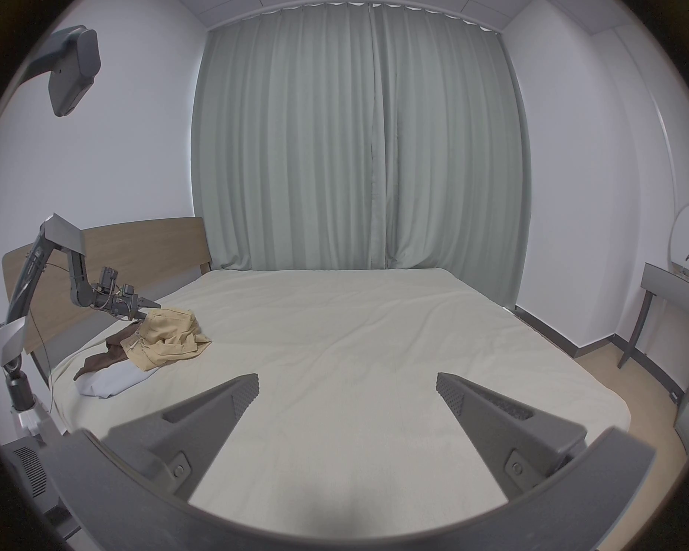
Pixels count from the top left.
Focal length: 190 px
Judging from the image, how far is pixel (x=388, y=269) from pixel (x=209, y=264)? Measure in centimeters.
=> 151.4 cm
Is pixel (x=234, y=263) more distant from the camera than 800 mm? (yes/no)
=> yes
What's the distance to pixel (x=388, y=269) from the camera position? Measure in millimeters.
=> 1473 mm
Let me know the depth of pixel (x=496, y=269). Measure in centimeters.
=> 136.1 cm
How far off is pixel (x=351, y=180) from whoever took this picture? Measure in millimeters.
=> 1295 mm
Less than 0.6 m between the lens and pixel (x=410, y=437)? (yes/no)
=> yes
